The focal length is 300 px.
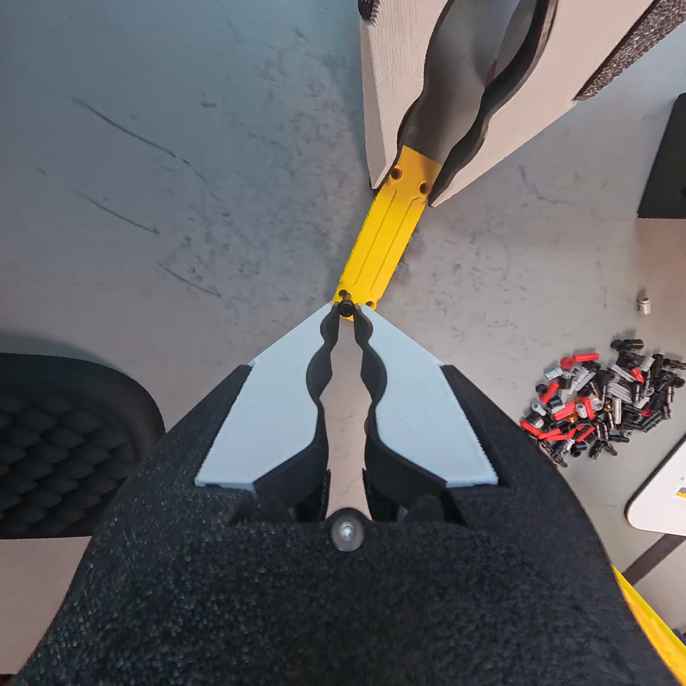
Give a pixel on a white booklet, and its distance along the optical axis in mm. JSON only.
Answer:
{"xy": [675, 483], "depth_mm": 252}

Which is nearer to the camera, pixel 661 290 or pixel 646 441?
pixel 661 290

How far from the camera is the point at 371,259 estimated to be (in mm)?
158

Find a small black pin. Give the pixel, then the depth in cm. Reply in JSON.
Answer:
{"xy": [346, 307], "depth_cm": 14.5}

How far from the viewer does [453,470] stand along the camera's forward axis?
66 mm

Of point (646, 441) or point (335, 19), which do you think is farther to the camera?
point (646, 441)

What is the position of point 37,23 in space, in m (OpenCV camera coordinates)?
(-0.121, -0.126, 0.120)

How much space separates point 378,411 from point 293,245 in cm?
11.3

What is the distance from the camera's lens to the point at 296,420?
7.8cm

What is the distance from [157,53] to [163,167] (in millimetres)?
42

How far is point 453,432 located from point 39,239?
205 mm

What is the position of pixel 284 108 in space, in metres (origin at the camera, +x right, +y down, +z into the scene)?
(-0.027, -0.106, 0.137)

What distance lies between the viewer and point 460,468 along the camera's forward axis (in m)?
0.066

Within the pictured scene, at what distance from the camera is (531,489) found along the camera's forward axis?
0.062 metres

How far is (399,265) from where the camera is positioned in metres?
0.168

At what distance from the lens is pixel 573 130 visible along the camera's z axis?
14.6cm

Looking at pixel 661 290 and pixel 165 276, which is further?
pixel 661 290

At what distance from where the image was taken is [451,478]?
2.53 inches

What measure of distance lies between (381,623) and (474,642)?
0.041 feet
